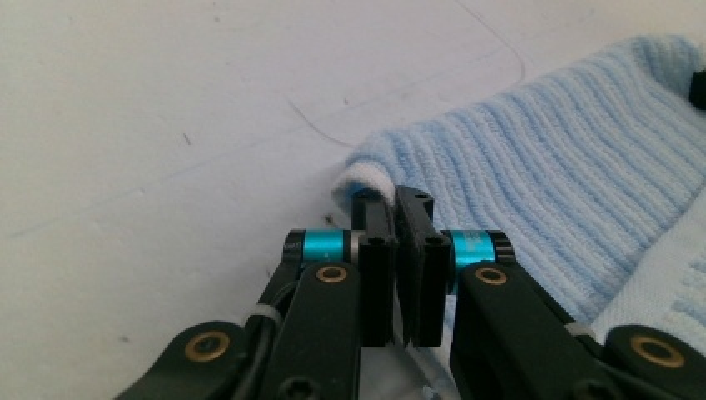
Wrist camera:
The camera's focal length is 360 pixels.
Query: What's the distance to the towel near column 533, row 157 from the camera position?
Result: around 16.0cm
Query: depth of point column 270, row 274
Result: around 10.8cm
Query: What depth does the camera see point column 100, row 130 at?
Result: around 12.0cm
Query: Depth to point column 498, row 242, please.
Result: around 8.2cm
